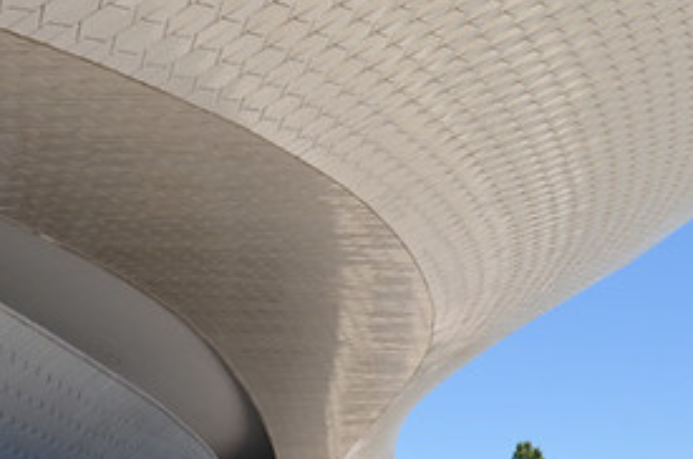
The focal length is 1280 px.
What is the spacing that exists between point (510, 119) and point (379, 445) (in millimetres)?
19357

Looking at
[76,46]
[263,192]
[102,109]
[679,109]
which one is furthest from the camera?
[679,109]

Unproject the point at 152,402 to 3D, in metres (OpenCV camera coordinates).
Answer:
(-2.78, 2.48, 18.28)

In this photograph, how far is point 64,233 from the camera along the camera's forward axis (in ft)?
57.4

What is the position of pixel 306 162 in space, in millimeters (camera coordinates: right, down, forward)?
(-435, -716, 13975)

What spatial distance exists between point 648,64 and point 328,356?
1022 cm

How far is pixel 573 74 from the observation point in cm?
1492

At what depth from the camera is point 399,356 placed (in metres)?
25.5

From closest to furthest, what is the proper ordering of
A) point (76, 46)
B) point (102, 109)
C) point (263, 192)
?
point (76, 46), point (102, 109), point (263, 192)

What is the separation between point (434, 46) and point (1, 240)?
7466 mm

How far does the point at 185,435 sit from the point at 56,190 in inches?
250

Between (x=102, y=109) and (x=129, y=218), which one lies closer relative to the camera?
(x=102, y=109)

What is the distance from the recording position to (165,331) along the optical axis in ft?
73.4

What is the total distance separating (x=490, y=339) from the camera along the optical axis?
32.6 meters

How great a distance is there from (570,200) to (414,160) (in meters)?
5.78

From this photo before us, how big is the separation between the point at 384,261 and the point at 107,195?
14.5ft

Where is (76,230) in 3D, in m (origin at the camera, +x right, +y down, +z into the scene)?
(-3.63, 0.02, 17.36)

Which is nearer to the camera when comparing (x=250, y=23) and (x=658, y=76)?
(x=250, y=23)

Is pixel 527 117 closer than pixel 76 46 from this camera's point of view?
No

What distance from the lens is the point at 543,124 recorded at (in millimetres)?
16128

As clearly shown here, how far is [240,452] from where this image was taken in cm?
3035

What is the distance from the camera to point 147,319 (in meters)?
21.6

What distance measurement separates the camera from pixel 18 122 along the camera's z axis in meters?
12.9
